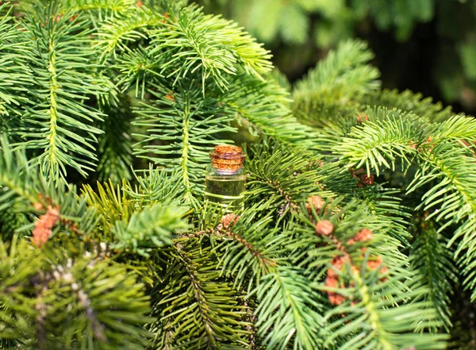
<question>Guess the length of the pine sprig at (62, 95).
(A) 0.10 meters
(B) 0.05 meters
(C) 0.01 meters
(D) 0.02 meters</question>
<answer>A</answer>
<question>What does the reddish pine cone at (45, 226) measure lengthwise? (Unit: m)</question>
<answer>0.02 meters</answer>
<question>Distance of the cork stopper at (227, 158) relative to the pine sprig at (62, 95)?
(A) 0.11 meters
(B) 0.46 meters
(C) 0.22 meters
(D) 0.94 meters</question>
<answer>A</answer>
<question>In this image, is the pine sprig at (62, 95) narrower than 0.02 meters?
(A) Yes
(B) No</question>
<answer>B</answer>
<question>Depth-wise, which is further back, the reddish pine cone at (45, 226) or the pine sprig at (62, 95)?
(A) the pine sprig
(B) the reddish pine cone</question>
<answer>A</answer>
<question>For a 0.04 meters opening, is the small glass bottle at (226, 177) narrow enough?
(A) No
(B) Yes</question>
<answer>B</answer>
